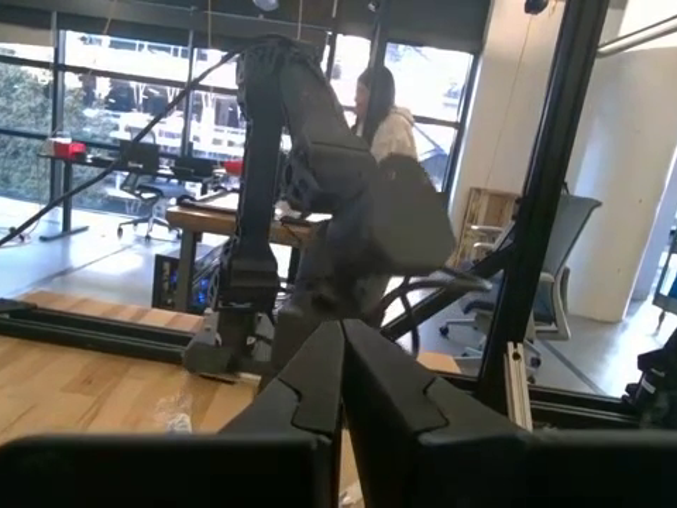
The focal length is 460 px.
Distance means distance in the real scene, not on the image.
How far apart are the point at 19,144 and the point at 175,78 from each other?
172.5 centimetres

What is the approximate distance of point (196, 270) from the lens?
2.014 meters

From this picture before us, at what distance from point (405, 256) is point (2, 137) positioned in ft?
17.210

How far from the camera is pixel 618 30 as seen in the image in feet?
12.929

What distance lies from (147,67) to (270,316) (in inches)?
163.75

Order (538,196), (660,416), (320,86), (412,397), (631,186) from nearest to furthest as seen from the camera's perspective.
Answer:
(412,397), (320,86), (538,196), (660,416), (631,186)

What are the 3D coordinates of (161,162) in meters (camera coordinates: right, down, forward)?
(-1.470, -0.754, 3.689)

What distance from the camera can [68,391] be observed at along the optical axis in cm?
51.4

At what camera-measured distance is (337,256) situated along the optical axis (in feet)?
1.057

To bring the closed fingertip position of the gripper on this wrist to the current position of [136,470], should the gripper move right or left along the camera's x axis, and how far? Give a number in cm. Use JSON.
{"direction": "left", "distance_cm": 1.7}

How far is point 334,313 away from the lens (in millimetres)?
327

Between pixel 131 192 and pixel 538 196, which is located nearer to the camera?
pixel 538 196

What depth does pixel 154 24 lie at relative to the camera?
3.940 meters

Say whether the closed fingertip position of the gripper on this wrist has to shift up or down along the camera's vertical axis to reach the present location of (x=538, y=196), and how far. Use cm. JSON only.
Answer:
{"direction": "up", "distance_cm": 9.0}

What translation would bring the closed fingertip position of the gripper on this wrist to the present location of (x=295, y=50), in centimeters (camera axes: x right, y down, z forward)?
(-4.7, -23.3, 36.6)

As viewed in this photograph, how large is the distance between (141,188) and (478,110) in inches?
123.22

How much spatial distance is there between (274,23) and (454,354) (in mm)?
2983

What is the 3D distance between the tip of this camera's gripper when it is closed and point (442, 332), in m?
3.241

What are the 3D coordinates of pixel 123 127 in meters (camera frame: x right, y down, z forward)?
(-2.016, -1.183, 4.132)

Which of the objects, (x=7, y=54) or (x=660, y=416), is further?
(x=7, y=54)

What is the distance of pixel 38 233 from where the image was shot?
4025 mm

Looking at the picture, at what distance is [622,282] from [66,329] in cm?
444.3

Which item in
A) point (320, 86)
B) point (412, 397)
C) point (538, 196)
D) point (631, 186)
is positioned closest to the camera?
point (412, 397)

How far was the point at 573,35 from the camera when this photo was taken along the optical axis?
1.788 feet

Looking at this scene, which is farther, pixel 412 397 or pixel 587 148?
pixel 587 148

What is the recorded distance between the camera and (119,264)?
3.631 m

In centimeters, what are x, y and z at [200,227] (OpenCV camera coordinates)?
(-57.7, -10.9, 187.6)
